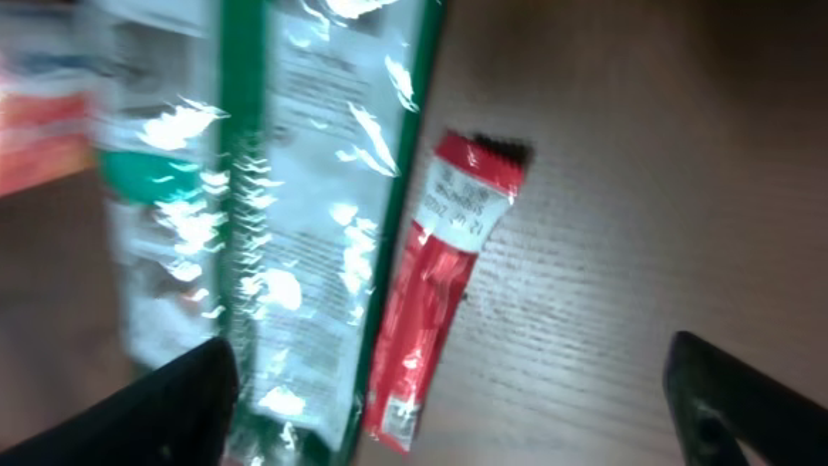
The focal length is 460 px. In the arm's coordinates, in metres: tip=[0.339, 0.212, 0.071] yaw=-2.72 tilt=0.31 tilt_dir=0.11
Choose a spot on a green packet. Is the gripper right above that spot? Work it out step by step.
Green packet: pixel (266, 53)
Spot straight below the gripper: (510, 230)
Gap right in the picture ≈ -0.083 m
Gap up in the picture ≈ 0.062 m
Picture right, in the arm's axes = (cos(yaw), sin(yaw)) = (cos(-2.72), sin(-2.72)) = (-0.912, -0.409)
Picture up, in the arm's axes = (-sin(yaw), cos(yaw)) = (0.409, -0.912)
Move = gap right · picture right + gap up · picture up = -0.083 · (-0.912, -0.409) + 0.062 · (0.409, -0.912) = (0.101, -0.023) m
Target = tip + move = (0.339, 0.212) + (0.101, -0.023) = (0.440, 0.189) m
Distance to move = √(0.101² + (-0.023)²) = 0.104 m
Lined up (within 0.02 m)? 0.104 ≥ 0.02, so no
